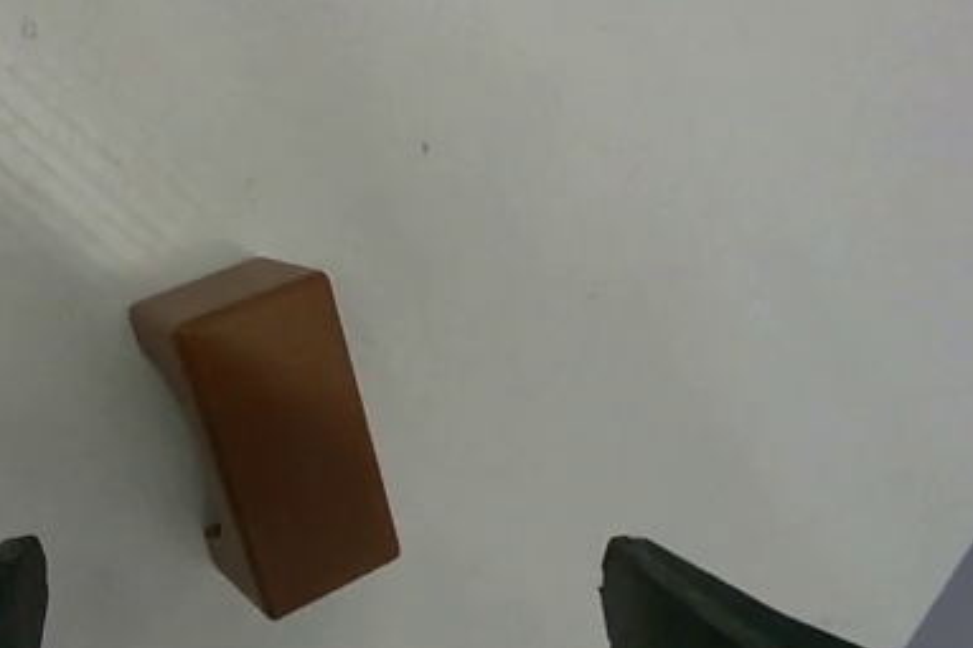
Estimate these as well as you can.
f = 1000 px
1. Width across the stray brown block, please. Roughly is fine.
That'd be about 3cm.
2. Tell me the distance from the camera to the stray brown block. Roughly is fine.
Looks like 17cm.
